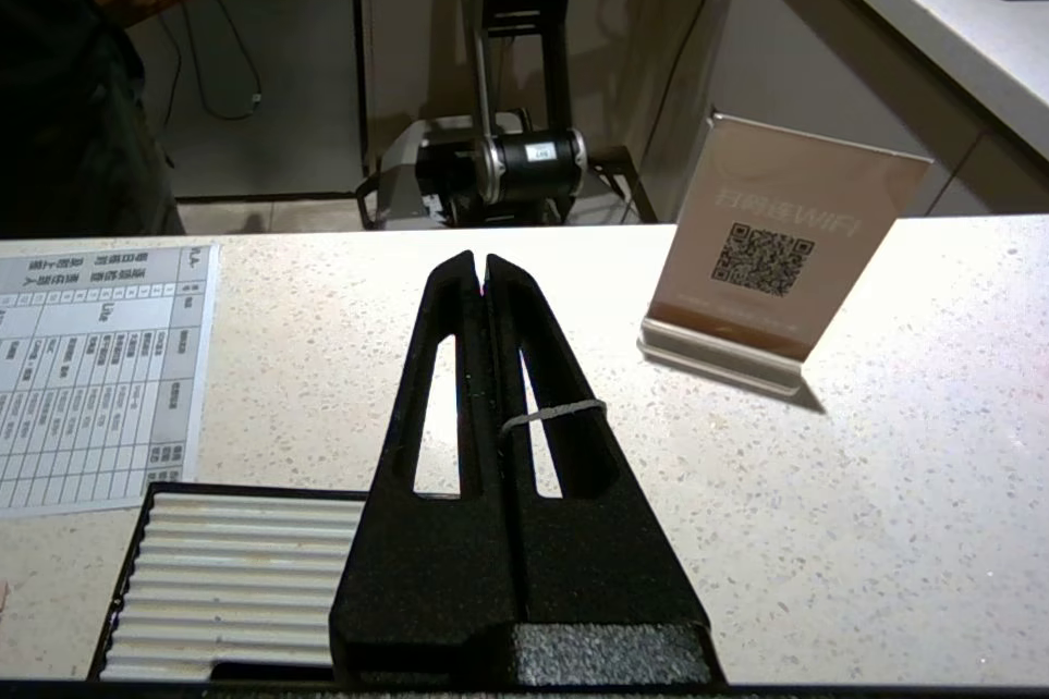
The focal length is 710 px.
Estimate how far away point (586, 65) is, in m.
1.762
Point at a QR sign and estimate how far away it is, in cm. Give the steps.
Pixel: (764, 256)
Endpoints: (722, 249), (801, 270)
Size in pixels = sqrt((801 - 722)^2 + (270 - 249)^2) = 82 px
Actual size: about 4.4 cm
Distance from the camera = focal length * actual size / size in pixels = 710 * 4.4 / 82 = 38.1 cm
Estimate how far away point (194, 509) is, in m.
0.215
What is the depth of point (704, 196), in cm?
39.2
